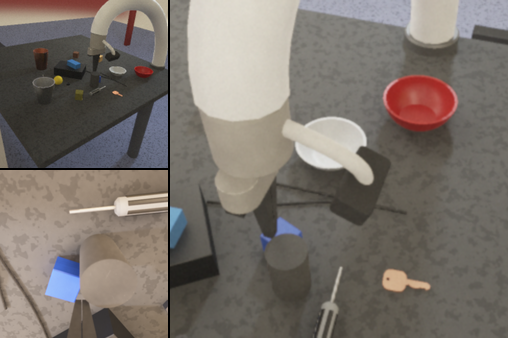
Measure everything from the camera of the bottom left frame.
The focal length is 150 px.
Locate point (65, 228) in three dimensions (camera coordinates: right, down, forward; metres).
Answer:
(-0.020, -0.029, 0.163)

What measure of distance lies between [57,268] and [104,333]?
0.096 metres

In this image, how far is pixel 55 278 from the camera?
0.149 metres

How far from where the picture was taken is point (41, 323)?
0.694 ft

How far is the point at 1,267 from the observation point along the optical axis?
0.180m

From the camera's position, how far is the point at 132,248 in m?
0.174

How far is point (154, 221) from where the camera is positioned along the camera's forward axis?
0.533 ft

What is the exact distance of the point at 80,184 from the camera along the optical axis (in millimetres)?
146

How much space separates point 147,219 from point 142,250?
0.035m

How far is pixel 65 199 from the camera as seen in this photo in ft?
0.497

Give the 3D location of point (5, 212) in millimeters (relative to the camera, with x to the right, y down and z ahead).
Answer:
(-84, -44, 155)

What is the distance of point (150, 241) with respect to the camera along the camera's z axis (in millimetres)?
172

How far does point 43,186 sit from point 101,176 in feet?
0.192

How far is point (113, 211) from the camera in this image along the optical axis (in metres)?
0.157

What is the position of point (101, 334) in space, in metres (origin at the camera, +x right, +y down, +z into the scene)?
(0.020, 0.094, 0.176)
